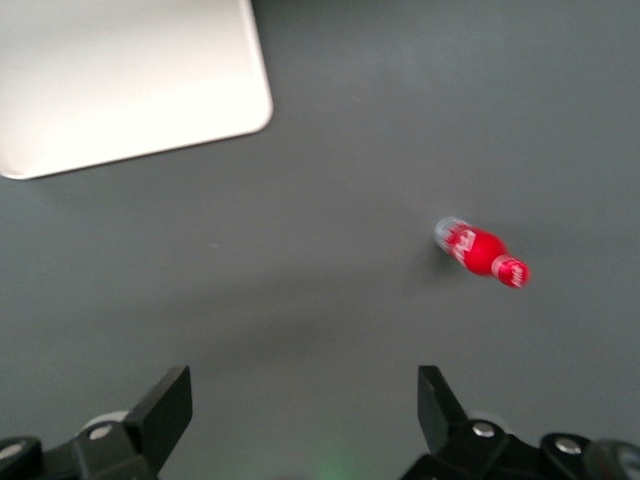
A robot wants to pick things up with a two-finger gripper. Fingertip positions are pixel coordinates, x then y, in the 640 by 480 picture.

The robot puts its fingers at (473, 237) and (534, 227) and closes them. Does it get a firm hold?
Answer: No

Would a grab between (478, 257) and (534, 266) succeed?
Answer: Yes

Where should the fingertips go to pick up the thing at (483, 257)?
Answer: [[490, 289], [525, 253]]

